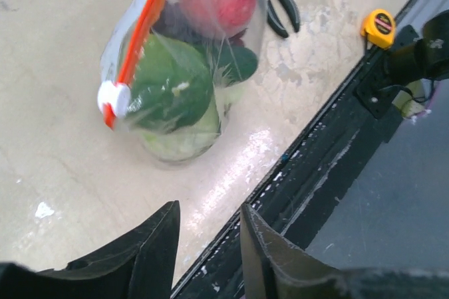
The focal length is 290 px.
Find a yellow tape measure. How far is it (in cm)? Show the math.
Pixel: (379, 25)
Opposite edges: (364, 20), (394, 34)
Span in pixels = sqrt((394 - 364)^2 + (34 - 20)^2) = 33 px
Actual span ≈ 6.0 cm
Depth = focal length * actual span / span in pixels = 290 * 6.0 / 33 = 52.7 cm
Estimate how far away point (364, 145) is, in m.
0.484
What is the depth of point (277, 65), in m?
0.440
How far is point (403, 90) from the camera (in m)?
0.509
